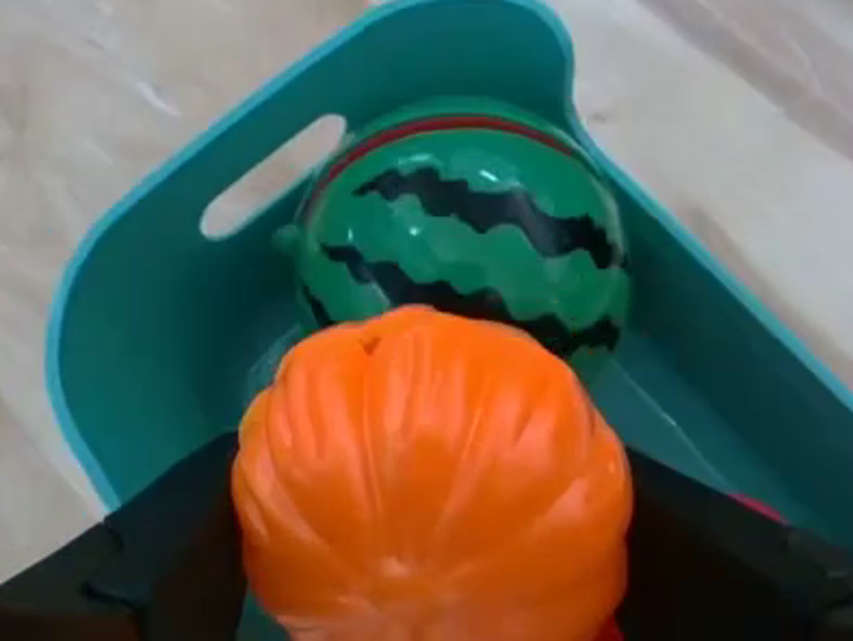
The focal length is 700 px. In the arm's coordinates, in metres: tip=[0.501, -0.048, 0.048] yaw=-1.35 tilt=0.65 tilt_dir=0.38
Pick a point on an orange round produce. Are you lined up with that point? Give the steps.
Orange round produce: pixel (434, 490)
Going straight down, the gripper lands at: (434, 475)
Error right in the picture ≈ 0.002 m
Error up in the picture ≈ -0.007 m
Picture right, in the arm's axes = (cos(yaw), sin(yaw)) = (cos(-1.35), sin(-1.35)) = (0.219, -0.976)
Picture up, in the arm's axes = (-sin(yaw), cos(yaw)) = (0.976, 0.219)
Move = error right × picture right + error up × picture up = 0.002 × (0.219, -0.976) + (-0.007) × (0.976, 0.219) = (-0.006, -0.003) m
New position = tip + move = (0.501, -0.048) + (-0.006, -0.003) = (0.495, -0.051) m
Length of the move = √((-0.006)² + (-0.003)²) = 0.007 m
Lined up (within 0.02 m)? 0.007 < 0.02, so yes
